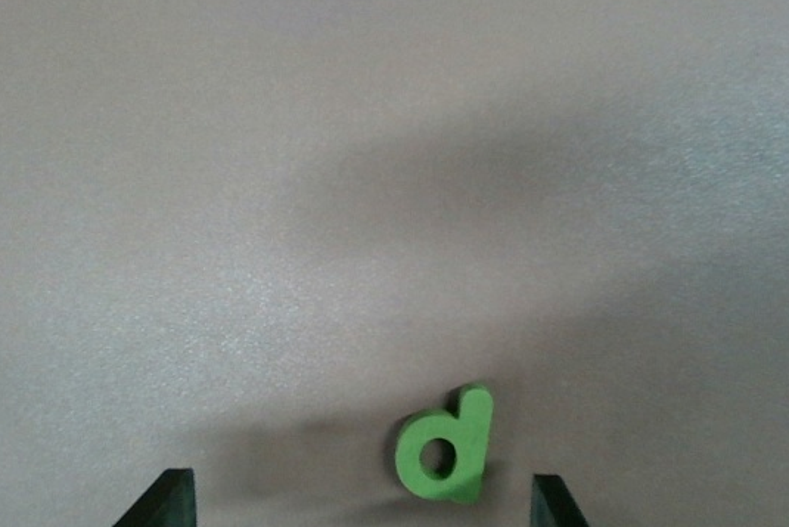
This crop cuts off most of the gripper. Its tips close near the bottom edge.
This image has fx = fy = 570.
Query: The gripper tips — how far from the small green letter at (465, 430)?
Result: 37 mm
